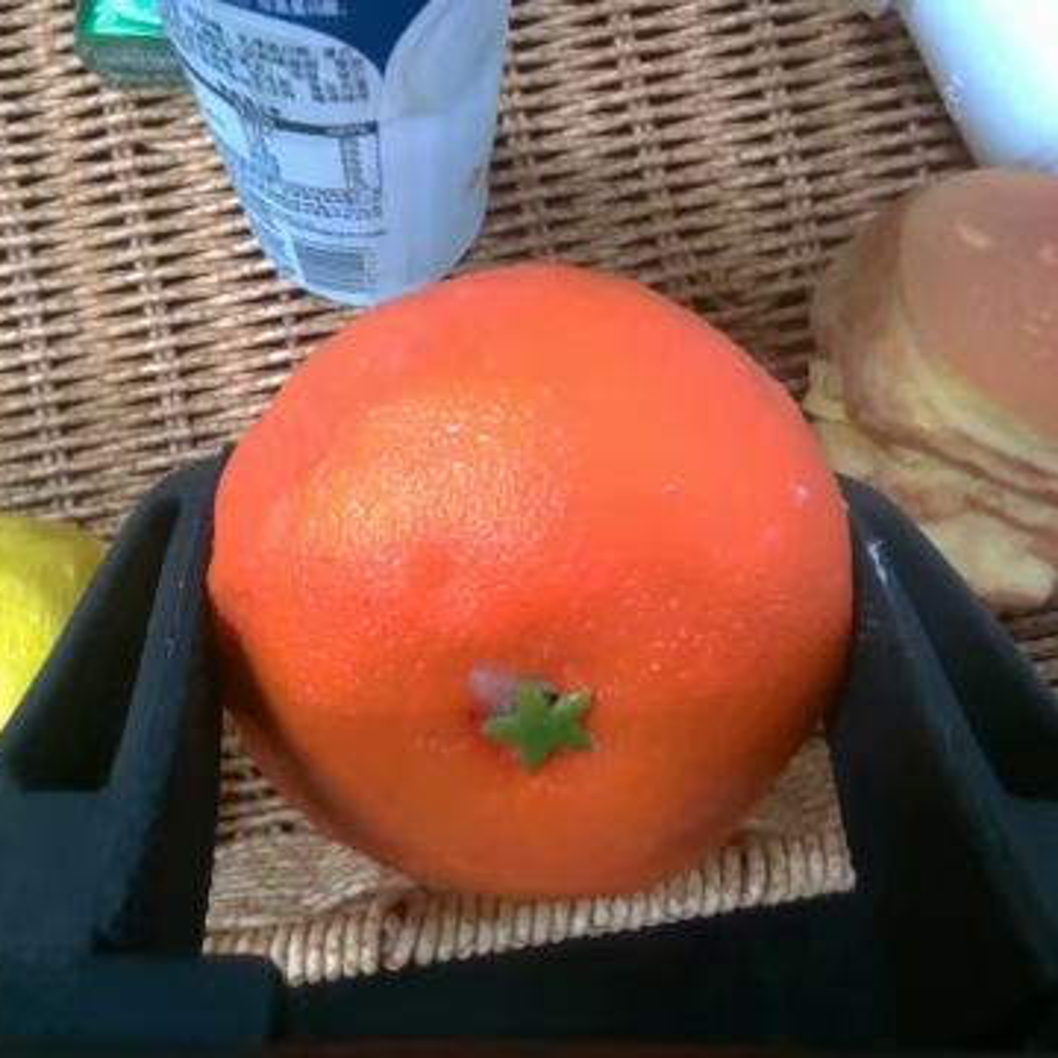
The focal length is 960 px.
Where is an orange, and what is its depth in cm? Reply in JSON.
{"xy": [530, 586], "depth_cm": 9.0}
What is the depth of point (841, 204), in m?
0.215
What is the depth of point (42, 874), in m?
0.073
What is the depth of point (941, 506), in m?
0.157
